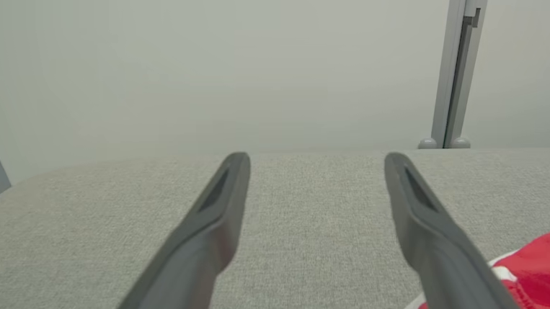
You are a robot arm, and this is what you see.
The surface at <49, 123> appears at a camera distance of 31in.
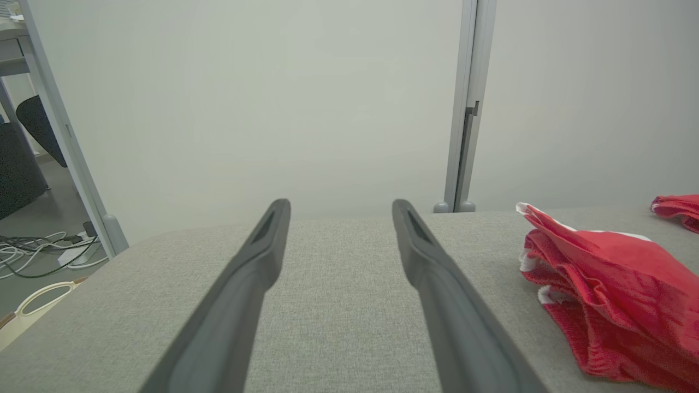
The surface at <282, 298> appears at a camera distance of 11in.
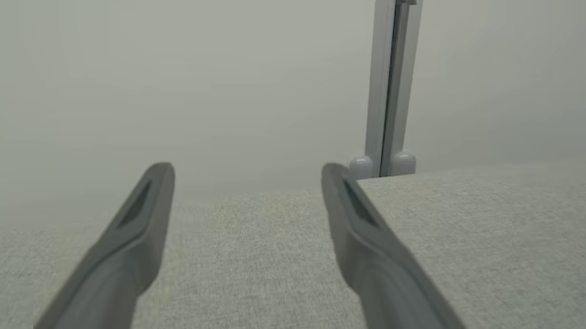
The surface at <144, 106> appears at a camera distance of 20in.
